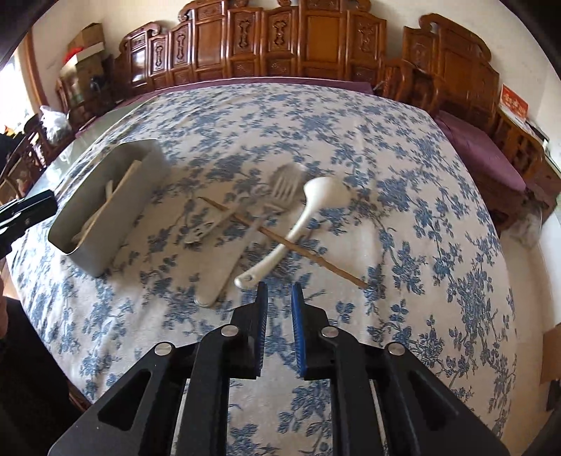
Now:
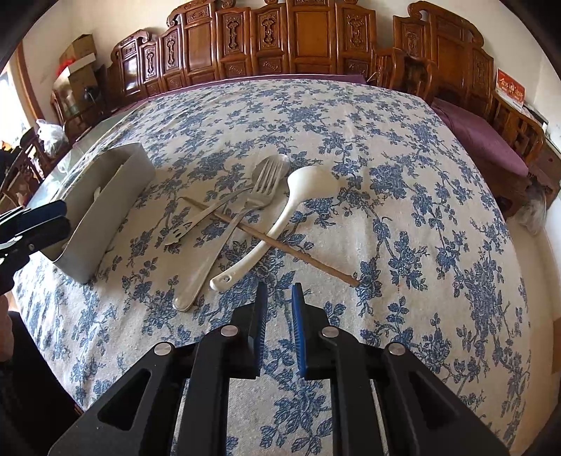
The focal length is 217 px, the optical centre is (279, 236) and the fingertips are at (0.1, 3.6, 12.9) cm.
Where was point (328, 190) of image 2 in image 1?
[341, 201]
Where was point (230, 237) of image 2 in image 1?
[250, 239]
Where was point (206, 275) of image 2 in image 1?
[229, 273]
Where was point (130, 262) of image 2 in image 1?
[148, 258]
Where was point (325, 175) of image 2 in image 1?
[338, 186]
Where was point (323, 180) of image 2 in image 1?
[336, 191]
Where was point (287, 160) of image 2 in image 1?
[302, 169]
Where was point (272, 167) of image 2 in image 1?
[290, 176]
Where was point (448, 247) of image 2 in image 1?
[444, 258]
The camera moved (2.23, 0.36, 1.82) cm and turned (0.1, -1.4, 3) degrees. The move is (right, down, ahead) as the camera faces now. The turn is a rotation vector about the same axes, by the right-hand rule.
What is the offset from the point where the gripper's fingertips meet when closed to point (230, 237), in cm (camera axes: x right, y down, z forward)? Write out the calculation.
Match in image 1: (250, 239)
Lens distortion: small
With the camera's turn undone = (250, 239) rotated by (-0.1, 1.4, -3) degrees = (256, 241)
Parallax in x = 256 - 230 = 26 px
Pixels from centre = 256 - 279 = -23 px
Depth = (focal length * move right - pixels from centre * move ahead) / parallax = (217 * 2.23 - (-23) * 1.82) / 26 = (483.91 - (-41.86)) / 26 = 525.77 / 26 = 20.2 cm
Right of the camera = (x - centre x) * depth / focal length = (230 - 279) * 20.2 / 217 = -4.6 cm
Down from the camera = (y - centre y) * depth / focal length = (237 - 236) * 20.2 / 217 = 0.1 cm
Offset = (right, down, depth) - fingertips = (-4.6, 0.1, 20.2) - (0.1, 3.6, 12.9) = (-4.7, -3.5, 7.3) cm
Would closing now pinch that exact spot? no
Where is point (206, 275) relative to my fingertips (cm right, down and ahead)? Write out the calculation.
Match in image 1: (229, 273)
Lens distortion: small
With the camera's turn undone = (229, 273) rotated by (-0.1, 1.4, -3) degrees = (237, 276)
Parallax in x = 237 - 206 = 31 px
Pixels from centre = 237 - 279 = -42 px
Depth = (focal length * move right - pixels from centre * move ahead) / parallax = (217 * 2.23 - (-42) * 1.82) / 31 = (483.91 - (-76.44)) / 31 = 560.35 / 31 = 18.1 cm
Right of the camera ~ -6.4 cm
Down from the camera ~ 3.4 cm
Offset = (right, down, depth) - fingertips = (-6.4, 3.4, 18.1) - (0.1, 3.6, 12.9) = (-6.5, -0.2, 5.2) cm
Would closing now pinch that exact spot? no
